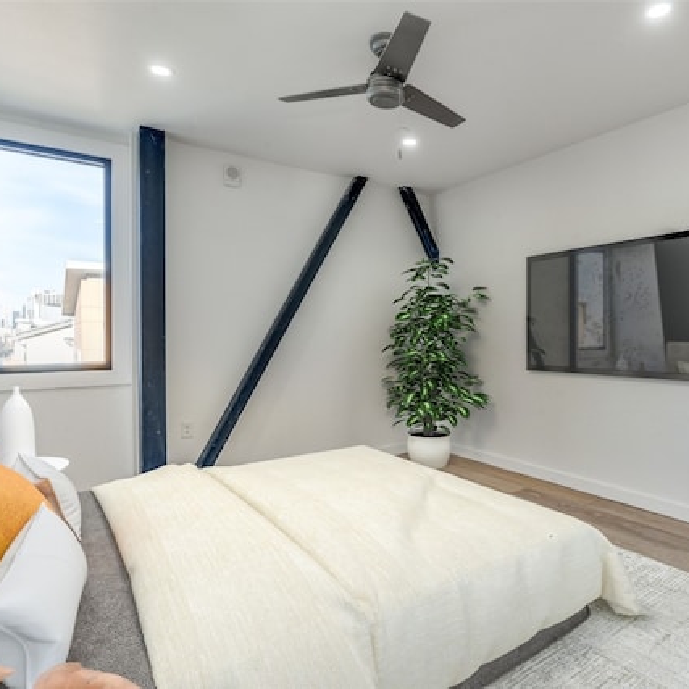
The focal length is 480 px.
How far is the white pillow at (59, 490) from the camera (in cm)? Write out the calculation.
Edge pixels: (14, 458), (82, 531)
True size: about 35.3 cm
Size in the image = sqrt((82 - 14)^2 + (531 - 458)^2) = 100 px
Depth = focal length * true size / size in the image = 480 * 35.3 / 100 = 169.4 cm
